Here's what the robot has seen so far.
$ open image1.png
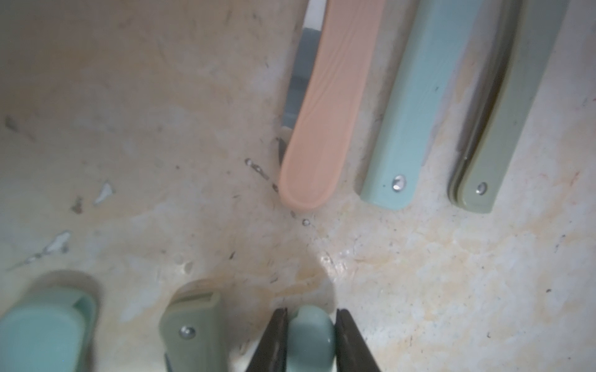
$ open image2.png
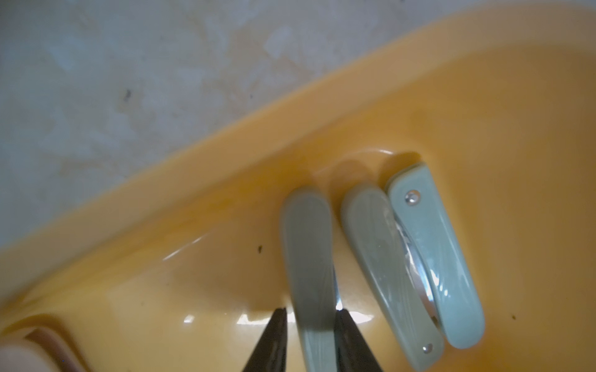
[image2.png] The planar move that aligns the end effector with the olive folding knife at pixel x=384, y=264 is 4cm to the right and 2cm up.
